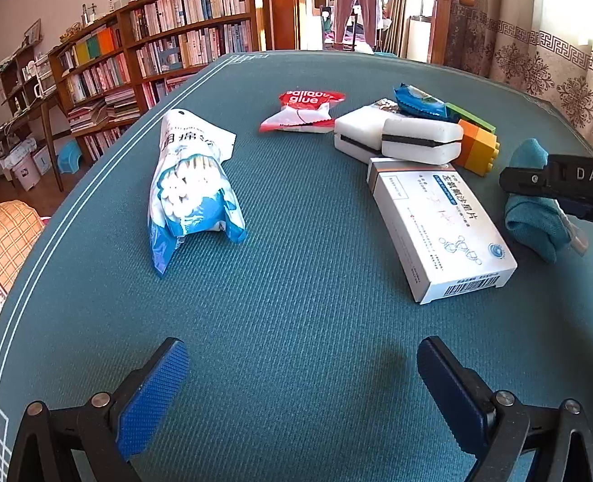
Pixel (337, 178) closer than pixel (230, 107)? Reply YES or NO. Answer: YES
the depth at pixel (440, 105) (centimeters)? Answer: around 20.7 centimetres
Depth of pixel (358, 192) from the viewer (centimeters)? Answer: around 18.8 centimetres
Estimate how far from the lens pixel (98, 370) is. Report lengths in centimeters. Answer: around 11.1 centimetres
